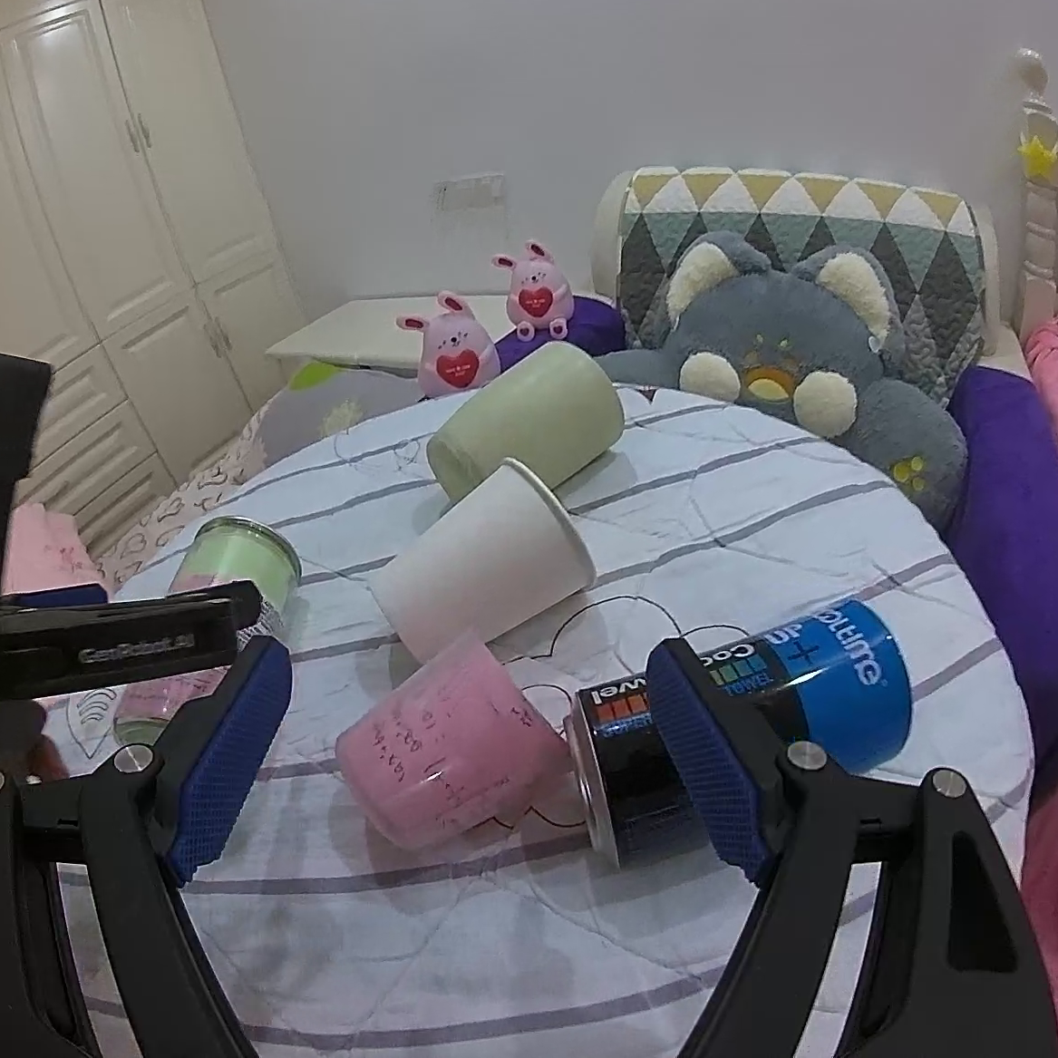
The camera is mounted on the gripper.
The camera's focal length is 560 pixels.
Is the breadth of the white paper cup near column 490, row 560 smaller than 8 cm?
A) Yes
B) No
A)
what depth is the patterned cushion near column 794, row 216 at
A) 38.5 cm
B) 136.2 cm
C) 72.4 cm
C)
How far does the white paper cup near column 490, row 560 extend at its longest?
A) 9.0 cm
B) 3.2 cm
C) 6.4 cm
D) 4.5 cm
A)
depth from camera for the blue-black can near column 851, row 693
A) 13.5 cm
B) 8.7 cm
A)
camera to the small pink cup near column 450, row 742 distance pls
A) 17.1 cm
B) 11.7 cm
A)
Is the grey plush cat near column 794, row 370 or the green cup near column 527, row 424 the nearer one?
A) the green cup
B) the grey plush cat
A)
